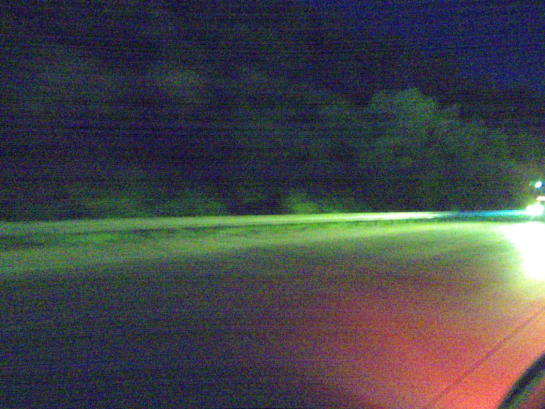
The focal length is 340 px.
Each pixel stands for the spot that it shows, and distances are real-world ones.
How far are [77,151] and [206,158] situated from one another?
7.98 meters

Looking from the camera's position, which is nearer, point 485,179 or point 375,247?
point 375,247

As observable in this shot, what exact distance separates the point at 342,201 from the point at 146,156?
13.2m

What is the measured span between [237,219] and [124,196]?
4843 mm

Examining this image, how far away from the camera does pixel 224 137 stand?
21.6m

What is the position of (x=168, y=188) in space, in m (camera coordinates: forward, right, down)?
(15.66, -4.86, -0.71)

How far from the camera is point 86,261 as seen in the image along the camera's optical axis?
7.76 metres

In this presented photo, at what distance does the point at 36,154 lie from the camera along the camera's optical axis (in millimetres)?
13127

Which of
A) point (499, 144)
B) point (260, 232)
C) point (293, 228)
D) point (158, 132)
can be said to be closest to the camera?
point (260, 232)

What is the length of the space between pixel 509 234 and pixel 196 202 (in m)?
14.8

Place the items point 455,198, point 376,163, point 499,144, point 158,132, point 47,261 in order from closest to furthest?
point 47,261 < point 158,132 < point 376,163 < point 455,198 < point 499,144

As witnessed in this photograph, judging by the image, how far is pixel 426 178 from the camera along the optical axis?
29414 millimetres

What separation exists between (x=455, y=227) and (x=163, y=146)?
57.9ft

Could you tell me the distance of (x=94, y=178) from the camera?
1297 cm

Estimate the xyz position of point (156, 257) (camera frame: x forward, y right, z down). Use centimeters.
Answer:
(854, -295, 129)

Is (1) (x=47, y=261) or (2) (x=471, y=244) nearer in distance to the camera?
(1) (x=47, y=261)

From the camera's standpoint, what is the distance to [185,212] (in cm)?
1578

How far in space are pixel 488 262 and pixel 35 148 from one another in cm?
1521

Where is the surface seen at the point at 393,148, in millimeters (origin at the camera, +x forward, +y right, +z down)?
(26015, 9224, -4114)

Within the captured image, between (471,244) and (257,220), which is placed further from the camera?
(257,220)

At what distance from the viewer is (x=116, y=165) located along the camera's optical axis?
1330 cm

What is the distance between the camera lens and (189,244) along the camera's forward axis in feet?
35.9

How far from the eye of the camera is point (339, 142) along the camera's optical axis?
2711cm
